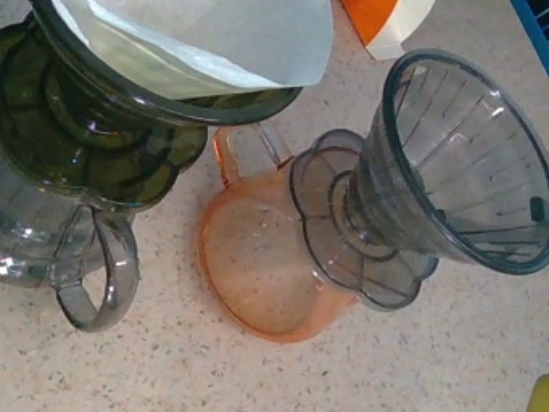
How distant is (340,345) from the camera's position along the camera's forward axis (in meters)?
0.410

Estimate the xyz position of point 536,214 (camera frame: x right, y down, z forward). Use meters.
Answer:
(0.117, 0.004, 0.295)

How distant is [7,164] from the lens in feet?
0.725

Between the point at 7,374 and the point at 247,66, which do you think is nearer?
the point at 247,66

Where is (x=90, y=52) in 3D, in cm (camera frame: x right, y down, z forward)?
(-5.0, -4.2, 16.3)

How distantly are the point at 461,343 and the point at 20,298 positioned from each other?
1.060ft

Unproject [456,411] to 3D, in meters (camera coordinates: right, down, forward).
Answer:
(0.123, 0.140, 0.449)

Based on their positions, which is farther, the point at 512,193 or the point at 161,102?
the point at 512,193

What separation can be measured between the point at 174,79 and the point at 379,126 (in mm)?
111

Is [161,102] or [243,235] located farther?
[243,235]

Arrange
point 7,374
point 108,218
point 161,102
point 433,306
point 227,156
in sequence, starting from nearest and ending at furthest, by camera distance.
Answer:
point 161,102 → point 108,218 → point 7,374 → point 227,156 → point 433,306

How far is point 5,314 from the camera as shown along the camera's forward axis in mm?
290

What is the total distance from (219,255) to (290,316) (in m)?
0.055

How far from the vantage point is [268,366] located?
370mm

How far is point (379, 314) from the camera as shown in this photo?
1.448 ft

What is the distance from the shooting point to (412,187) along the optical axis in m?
0.244

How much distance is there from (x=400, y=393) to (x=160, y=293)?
0.590 ft

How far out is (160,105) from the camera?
172 mm

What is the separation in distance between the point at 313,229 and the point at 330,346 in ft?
0.426

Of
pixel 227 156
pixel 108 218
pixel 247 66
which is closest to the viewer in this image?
pixel 247 66

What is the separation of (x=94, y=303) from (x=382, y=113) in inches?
6.84

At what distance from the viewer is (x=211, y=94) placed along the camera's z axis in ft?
0.592

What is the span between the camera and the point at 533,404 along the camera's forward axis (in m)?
0.097
